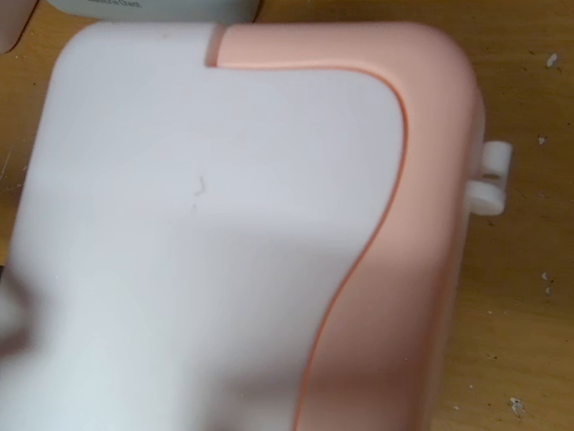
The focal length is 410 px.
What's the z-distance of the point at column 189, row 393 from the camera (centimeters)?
11.1 centimeters
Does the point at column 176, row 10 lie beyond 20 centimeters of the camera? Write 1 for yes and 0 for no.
1
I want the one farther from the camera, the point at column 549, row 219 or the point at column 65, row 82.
the point at column 549, row 219
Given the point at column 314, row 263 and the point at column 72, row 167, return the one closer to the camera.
the point at column 314, row 263
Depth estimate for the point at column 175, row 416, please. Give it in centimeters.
11.0 centimeters
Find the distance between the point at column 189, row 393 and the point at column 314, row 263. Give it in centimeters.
5.0 centimeters
